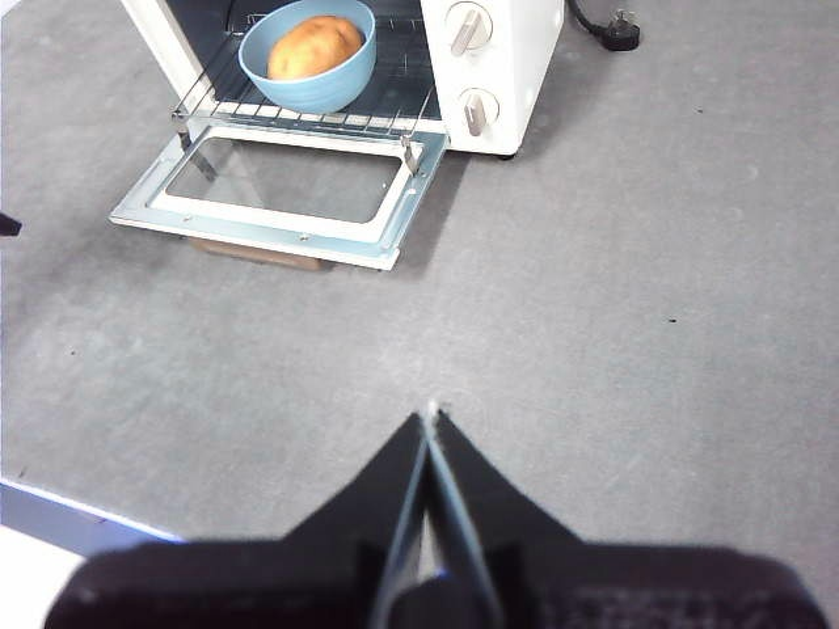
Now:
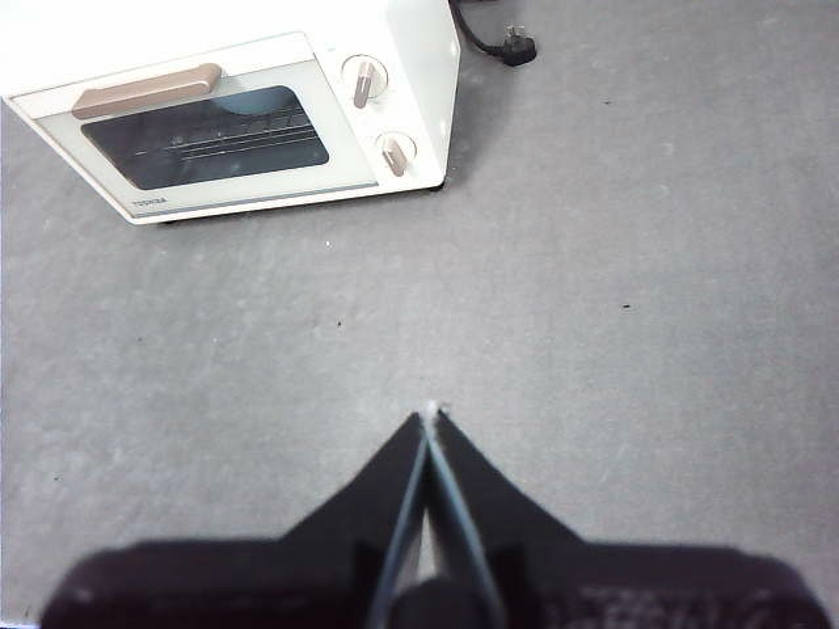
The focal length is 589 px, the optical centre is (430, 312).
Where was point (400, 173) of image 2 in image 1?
[476, 133]
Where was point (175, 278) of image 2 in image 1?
[225, 185]
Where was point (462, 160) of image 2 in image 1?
[538, 135]
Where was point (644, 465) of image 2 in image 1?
[653, 480]
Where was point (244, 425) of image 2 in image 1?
[266, 345]
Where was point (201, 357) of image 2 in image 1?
[236, 269]
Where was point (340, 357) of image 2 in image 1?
[373, 302]
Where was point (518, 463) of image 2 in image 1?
[528, 447]
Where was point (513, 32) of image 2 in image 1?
[621, 15]
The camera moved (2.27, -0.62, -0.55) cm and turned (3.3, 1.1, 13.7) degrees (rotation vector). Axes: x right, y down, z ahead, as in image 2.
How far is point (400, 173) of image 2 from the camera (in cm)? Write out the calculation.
In image 1: (476, 133)
Lens distortion: small
Without the rotation = (476, 133) rotated by (-3.3, -1.1, -13.7) degrees = (425, 165)
Shift in x = 425 − 400 = 25 px
Pixels from centre = 425 − 430 = -5 px
Depth = (focal length × move right − pixels from centre × move ahead) / shift = (589 × 2.27 − (-5) × (-0.55)) / 25 = (1337.03 − 2.75) / 25 = 1334.28 / 25 = 53.4 cm
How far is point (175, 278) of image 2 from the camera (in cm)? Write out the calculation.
In image 1: (225, 185)
Lens distortion: small
Without the rotation = (225, 185) rotated by (-3.3, -1.1, -13.7) degrees = (194, 272)
Shift in x = 194 − 175 = 19 px
Pixels from centre = 194 − 430 = -236 px
Depth = (focal length × move right − pixels from centre × move ahead) / shift = (589 × 2.27 − (-236) × (-0.55)) / 19 = (1337.03 − 129.8) / 19 = 1207.23 / 19 = 63.5 cm
